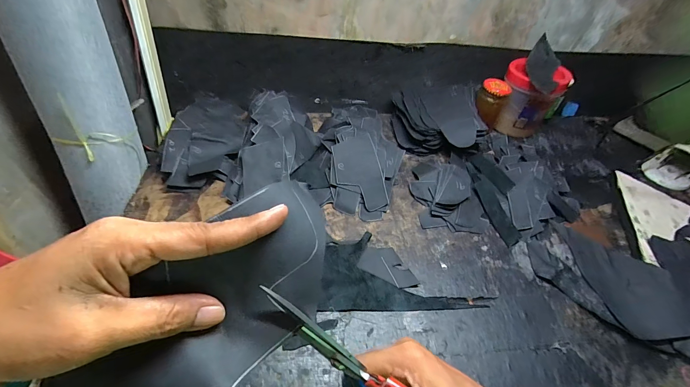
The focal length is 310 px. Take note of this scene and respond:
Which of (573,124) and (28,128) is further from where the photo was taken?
(573,124)

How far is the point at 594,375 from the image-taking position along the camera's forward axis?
14.80 inches

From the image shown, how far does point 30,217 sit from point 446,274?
715 millimetres

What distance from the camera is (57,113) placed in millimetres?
449

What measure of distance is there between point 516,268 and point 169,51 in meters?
0.79

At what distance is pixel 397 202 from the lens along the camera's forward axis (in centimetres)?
54.8

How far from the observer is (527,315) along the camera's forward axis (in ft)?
1.38

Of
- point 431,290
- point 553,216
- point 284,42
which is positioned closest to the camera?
point 431,290

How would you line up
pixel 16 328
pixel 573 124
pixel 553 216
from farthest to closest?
pixel 573 124, pixel 553 216, pixel 16 328

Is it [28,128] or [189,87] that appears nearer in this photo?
[28,128]

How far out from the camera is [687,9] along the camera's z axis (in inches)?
23.73

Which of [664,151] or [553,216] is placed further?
[664,151]

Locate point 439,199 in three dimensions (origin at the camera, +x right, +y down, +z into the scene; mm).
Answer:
(164, 11, 530)

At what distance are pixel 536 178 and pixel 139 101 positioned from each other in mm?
761

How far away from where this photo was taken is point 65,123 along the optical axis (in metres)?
0.45

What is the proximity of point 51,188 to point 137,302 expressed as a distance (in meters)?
0.64

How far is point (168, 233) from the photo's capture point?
0.14m

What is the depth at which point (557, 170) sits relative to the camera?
0.65 metres

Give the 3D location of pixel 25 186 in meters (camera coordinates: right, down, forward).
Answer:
(-0.558, -0.012, 0.534)

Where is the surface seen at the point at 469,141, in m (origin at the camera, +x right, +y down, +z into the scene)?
(0.246, -0.103, 0.602)

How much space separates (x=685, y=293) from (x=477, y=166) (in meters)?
0.34

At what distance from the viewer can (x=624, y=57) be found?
80.5cm

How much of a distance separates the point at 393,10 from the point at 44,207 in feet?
2.54
